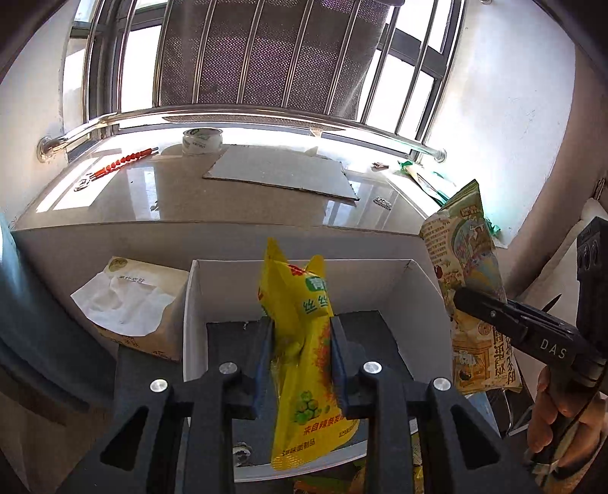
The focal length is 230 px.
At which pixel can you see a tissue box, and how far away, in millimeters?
[133, 304], 207 millimeters

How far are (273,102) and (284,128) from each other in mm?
137

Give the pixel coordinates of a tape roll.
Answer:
(201, 141)

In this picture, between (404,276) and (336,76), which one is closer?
(404,276)

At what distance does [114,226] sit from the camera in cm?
24.3

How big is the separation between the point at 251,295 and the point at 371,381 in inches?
8.83

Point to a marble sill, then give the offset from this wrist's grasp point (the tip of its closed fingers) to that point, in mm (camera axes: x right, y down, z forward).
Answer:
(152, 198), offset (-223, -134, 165)

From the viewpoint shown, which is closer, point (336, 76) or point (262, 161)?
point (262, 161)

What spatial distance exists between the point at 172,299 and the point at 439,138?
0.99m

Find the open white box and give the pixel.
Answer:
[304, 266]

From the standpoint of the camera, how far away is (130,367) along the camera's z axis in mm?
222

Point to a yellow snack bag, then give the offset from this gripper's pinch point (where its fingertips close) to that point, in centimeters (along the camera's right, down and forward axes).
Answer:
(304,365), offset (0.2, 0.9, -3.7)

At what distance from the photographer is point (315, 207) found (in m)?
0.35

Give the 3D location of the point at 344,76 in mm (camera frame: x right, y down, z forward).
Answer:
(132, -542, 507)

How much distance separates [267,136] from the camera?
1.994ft

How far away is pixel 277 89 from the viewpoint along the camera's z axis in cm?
51.8

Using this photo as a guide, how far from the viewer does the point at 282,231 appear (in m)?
0.31

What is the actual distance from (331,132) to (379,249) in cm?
55.4

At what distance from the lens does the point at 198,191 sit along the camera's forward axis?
1.079 feet

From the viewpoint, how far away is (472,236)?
14.5cm

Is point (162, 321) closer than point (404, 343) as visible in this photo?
Yes

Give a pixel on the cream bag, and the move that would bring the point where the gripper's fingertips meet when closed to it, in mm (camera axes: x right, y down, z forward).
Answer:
(467, 274), offset (132, -26, 18)

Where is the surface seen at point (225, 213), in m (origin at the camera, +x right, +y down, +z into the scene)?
(-0.099, -0.066, 0.299)
